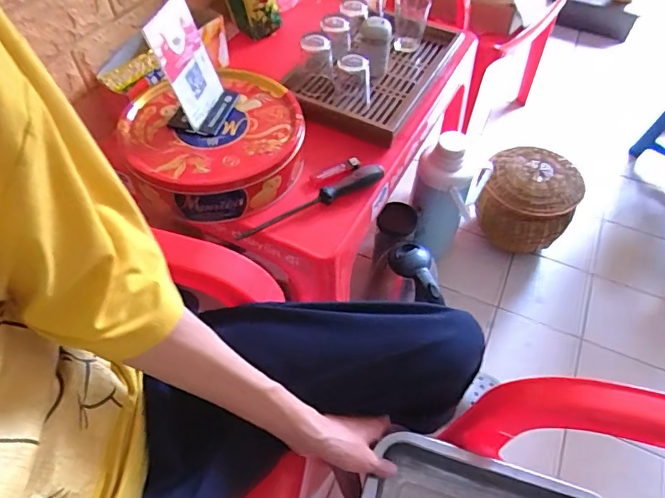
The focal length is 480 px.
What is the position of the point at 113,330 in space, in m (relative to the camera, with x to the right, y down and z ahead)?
(-0.164, 0.061, 0.361)

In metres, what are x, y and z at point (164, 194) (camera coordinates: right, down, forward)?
(-0.228, -0.074, 0.653)

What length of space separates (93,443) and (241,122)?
482mm

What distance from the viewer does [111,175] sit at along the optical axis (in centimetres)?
35.8

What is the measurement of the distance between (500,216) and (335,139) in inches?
22.23

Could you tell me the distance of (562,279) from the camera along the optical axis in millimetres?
1259

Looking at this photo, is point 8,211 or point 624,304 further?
point 624,304

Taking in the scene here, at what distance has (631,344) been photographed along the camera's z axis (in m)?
1.18

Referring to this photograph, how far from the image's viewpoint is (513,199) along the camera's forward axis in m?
1.15

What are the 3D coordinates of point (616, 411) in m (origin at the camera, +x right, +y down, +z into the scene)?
(0.273, 0.156, 0.463)

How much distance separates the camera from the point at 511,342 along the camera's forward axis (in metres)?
1.21

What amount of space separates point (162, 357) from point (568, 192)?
40.68 inches

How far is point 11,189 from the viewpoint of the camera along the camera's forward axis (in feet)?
0.84

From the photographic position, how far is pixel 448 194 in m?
1.06

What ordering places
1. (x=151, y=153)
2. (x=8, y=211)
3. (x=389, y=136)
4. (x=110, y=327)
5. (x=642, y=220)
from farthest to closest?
(x=642, y=220) > (x=389, y=136) > (x=151, y=153) > (x=110, y=327) > (x=8, y=211)

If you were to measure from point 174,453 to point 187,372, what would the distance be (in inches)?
3.67

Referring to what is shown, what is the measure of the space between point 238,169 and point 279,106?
149 millimetres

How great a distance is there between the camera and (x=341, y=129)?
801mm

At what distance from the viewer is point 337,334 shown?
0.51 meters

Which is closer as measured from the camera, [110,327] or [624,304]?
[110,327]

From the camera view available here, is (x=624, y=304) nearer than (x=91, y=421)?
No

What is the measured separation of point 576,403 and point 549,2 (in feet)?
3.78

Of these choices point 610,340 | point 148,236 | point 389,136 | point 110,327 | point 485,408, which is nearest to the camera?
point 110,327
